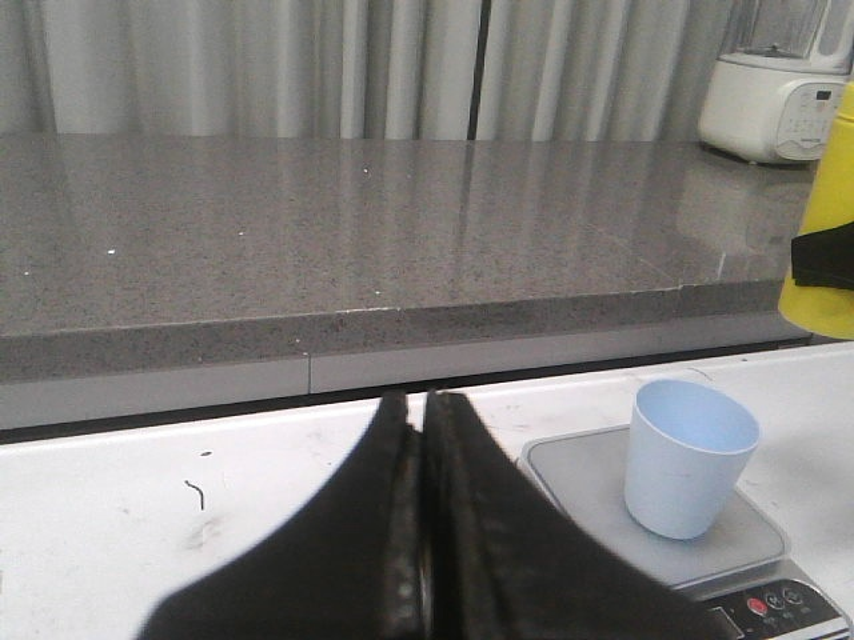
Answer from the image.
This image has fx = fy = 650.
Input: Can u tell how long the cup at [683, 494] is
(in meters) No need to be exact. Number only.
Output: 0.10
